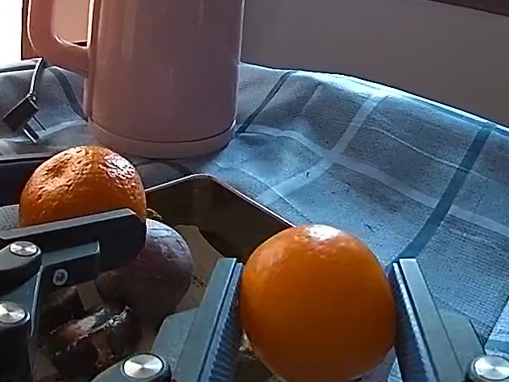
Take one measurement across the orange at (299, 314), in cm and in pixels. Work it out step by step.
Physical size: about 3.5 cm
Endpoints: (250, 343), (383, 268)
Size in the image = sqrt((383 - 250)^2 + (343 - 268)^2) = 153 px
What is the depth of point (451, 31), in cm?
144.3
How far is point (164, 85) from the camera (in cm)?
38.5
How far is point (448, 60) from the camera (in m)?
1.489
